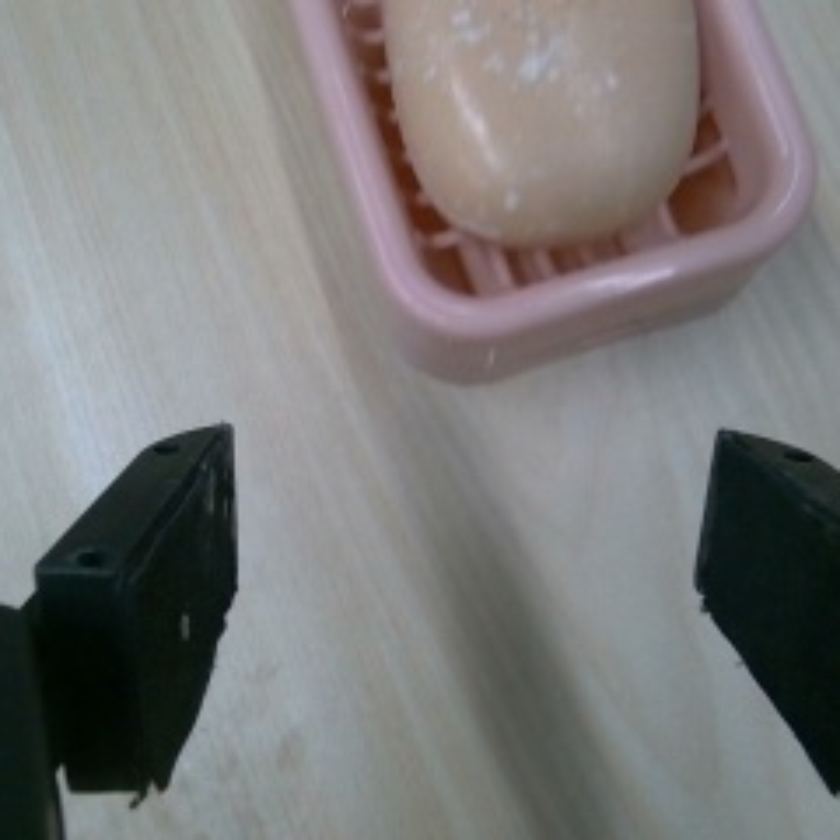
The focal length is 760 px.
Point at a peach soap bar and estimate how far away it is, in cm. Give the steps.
Pixel: (544, 106)
Opposite edges: (400, 124), (694, 124)
Apparent size = 694 - 400 = 294 px
Real size ≈ 5.3 cm
Distance from the camera = focal length × real size / apparent size = 760 × 5.3 / 294 = 13.7 cm
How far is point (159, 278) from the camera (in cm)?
17.7
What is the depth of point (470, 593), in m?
0.16
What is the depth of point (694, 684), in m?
0.16
